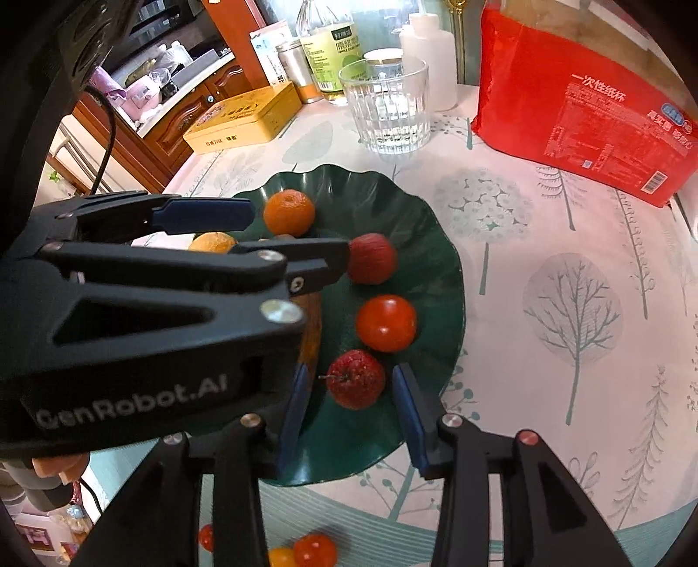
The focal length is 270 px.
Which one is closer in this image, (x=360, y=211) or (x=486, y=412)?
(x=486, y=412)

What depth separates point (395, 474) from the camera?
0.452 ft

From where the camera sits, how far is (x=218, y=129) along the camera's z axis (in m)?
0.29

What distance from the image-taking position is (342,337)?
0.17 meters

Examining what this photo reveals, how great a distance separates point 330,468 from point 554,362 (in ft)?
0.51

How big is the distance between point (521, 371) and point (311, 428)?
139 millimetres

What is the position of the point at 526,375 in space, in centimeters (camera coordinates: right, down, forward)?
(11.3, 4.8, 13.9)

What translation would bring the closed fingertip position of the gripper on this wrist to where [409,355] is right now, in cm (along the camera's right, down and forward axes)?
(3.4, -0.4, 2.1)

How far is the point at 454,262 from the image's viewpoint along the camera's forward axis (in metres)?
0.15

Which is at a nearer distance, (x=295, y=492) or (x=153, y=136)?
(x=295, y=492)

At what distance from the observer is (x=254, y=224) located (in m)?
0.22

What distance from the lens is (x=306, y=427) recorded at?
154 millimetres

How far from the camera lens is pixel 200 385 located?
0.04 metres

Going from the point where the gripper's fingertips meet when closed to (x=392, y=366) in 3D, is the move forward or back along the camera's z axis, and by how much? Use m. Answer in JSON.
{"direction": "forward", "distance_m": 0.026}

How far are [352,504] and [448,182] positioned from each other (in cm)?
25.9

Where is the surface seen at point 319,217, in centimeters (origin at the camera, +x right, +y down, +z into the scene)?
(-2.5, -6.8, 21.0)

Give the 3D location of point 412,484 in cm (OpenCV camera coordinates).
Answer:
(3.8, 11.4, 13.3)

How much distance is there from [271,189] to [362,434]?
20.8 centimetres

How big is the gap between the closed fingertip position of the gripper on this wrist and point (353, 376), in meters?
0.008

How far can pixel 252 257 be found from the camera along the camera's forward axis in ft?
0.21

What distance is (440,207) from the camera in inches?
7.78

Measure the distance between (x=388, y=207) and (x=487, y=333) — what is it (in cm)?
11.1

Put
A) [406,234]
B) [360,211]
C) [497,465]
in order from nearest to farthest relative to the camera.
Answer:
[497,465] < [406,234] < [360,211]

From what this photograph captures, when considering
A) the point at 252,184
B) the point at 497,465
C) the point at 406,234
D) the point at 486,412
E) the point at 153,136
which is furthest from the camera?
the point at 153,136

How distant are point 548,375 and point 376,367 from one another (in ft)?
0.38

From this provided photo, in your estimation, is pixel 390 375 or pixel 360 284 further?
pixel 360 284

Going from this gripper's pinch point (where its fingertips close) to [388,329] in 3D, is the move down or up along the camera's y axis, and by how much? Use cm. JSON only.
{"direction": "up", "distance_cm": 2.0}
